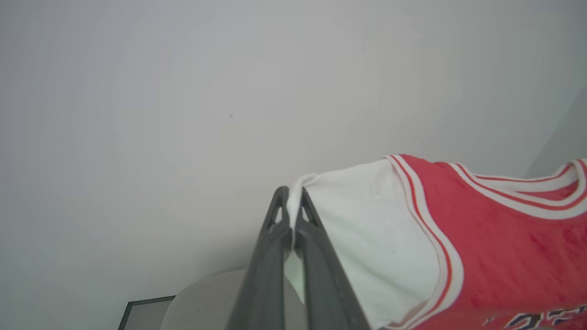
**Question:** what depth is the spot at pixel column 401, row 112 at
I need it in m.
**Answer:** 0.436

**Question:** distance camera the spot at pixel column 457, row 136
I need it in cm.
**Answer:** 48.1

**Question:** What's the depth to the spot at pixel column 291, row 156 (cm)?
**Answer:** 46.3

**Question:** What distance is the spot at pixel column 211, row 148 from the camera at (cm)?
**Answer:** 43.1

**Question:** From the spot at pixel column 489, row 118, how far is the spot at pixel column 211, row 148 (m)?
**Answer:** 0.585

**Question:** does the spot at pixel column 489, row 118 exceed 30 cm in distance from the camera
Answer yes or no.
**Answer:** Yes.

